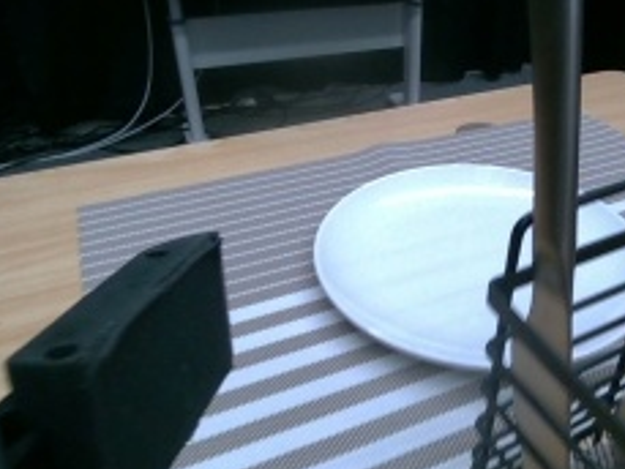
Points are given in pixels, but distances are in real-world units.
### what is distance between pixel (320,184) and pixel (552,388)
Approx. 33.1 cm

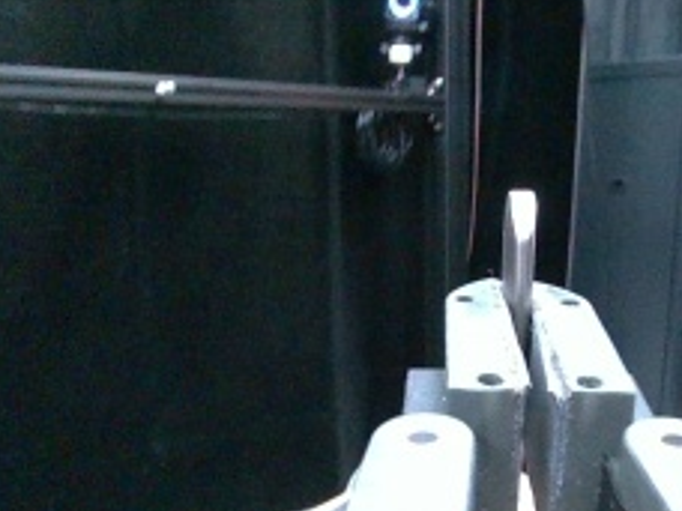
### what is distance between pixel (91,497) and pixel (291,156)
Approx. 74.9 cm

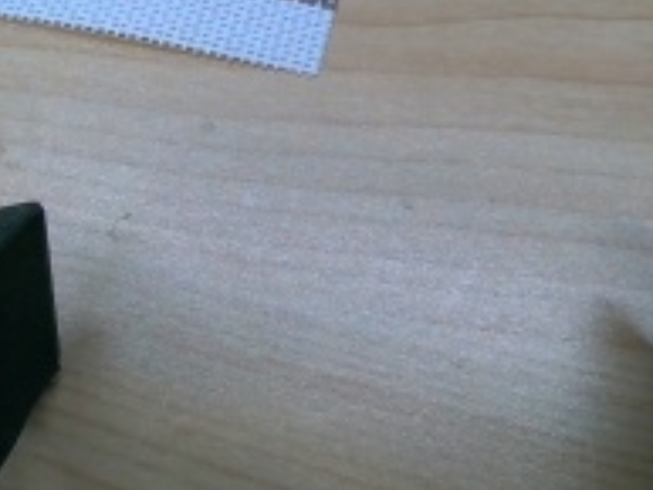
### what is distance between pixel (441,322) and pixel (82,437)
Approx. 5.1 cm

